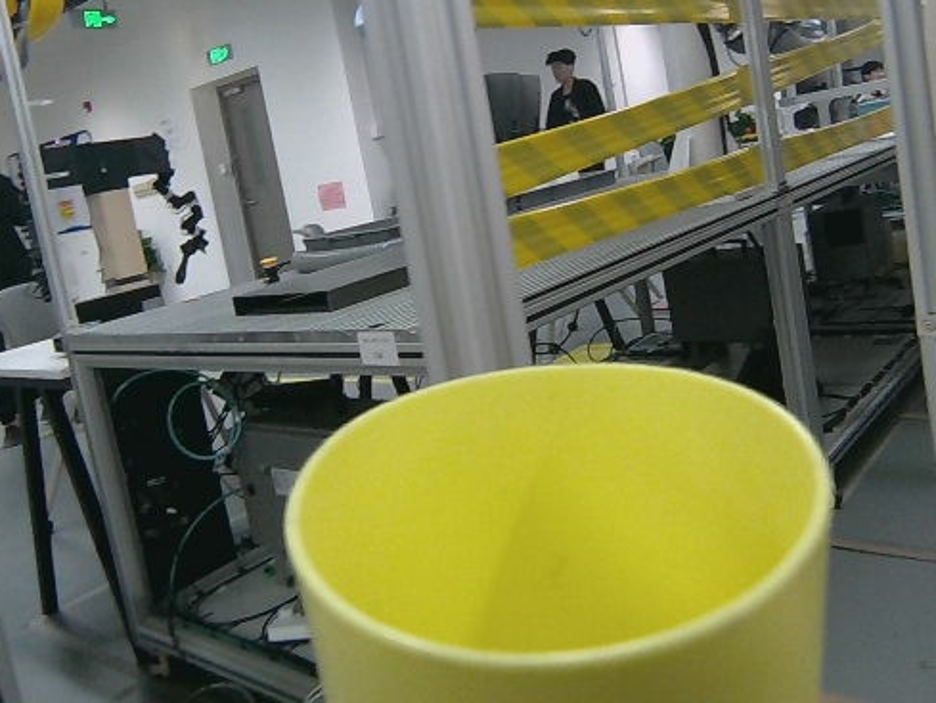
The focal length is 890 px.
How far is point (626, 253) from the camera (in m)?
1.540
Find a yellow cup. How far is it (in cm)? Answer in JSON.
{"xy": [580, 531], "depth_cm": 15.4}
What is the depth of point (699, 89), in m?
1.900
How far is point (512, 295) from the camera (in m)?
0.331
